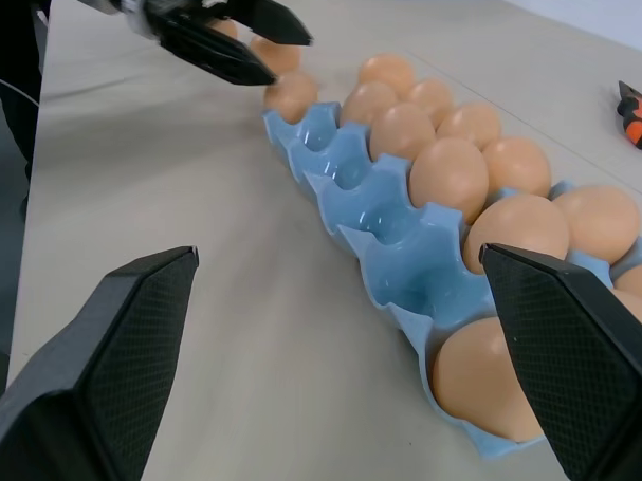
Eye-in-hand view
Of the spot at pixel (324, 140) and the spot at pixel (473, 457), the one nearer the lens is the spot at pixel (473, 457).
The depth of the spot at pixel (385, 95) is 0.282 m.
In the depth comparison of the spot at pixel (386, 426) and the spot at pixel (626, 169), the closer one is the spot at pixel (386, 426).
Between the spot at pixel (201, 139) and the spot at pixel (623, 144), the one more in the foreground is the spot at pixel (201, 139).
Taking depth into account, the spot at pixel (386, 426) and the spot at pixel (473, 457) are 0.033 m apart.
